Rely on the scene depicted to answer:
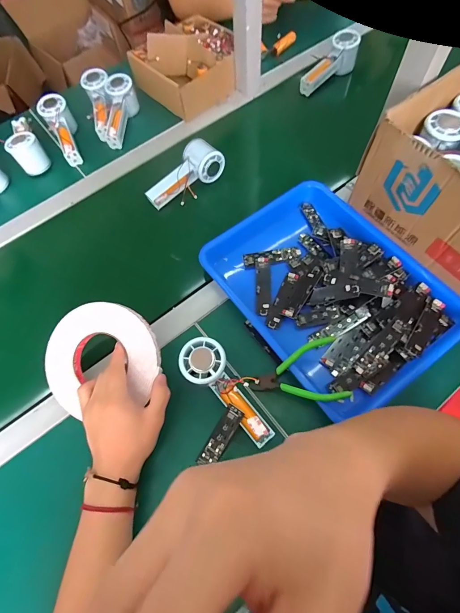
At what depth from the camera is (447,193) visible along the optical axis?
1.203ft

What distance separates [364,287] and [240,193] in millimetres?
570

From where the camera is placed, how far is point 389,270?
0.455 metres

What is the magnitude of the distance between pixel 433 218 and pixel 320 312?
0.187m

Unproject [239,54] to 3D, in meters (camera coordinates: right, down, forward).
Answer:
(0.019, -0.494, 0.609)

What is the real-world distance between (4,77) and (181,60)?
1420mm

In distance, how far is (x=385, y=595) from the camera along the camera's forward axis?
25.2cm

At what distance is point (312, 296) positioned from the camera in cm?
46.4

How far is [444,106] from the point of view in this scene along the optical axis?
44.7 centimetres

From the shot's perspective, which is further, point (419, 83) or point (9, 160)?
point (9, 160)

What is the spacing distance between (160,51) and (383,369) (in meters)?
0.724

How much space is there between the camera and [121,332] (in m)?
0.406

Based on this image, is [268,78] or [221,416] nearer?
[221,416]

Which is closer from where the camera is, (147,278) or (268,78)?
(268,78)

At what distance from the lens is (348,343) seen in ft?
1.411

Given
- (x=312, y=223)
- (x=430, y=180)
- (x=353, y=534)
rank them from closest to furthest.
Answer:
(x=353, y=534) → (x=430, y=180) → (x=312, y=223)

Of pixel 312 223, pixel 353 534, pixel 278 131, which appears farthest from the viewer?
pixel 278 131

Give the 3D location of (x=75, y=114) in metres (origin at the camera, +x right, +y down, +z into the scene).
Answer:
(-0.323, -0.403, 0.653)

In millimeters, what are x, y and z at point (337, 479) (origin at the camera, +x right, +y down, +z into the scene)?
(49, 79, 141)

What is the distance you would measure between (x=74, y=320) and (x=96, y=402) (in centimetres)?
11.5

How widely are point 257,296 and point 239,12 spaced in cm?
51.6

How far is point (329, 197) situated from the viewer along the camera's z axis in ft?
1.749

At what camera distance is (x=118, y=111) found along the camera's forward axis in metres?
0.638
